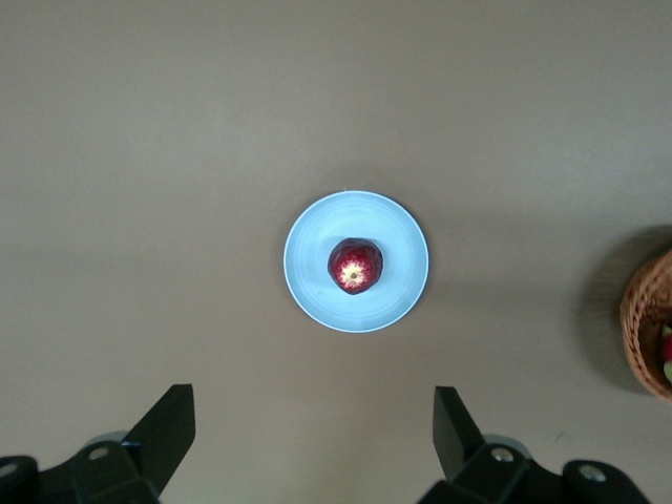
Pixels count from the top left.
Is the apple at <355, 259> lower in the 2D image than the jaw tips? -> No.
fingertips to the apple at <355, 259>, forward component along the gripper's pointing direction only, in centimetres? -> 34.2 cm in the pointing direction.
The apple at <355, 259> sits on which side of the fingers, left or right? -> My answer: right.
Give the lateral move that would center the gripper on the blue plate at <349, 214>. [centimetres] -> For the blue plate at <349, 214>: 2.3 cm to the right.
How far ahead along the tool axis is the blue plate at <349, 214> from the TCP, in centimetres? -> 41.2 cm.
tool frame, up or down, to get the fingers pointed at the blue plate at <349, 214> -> In the end effector's frame, pointing straight at the blue plate at <349, 214> requires the gripper to move up.
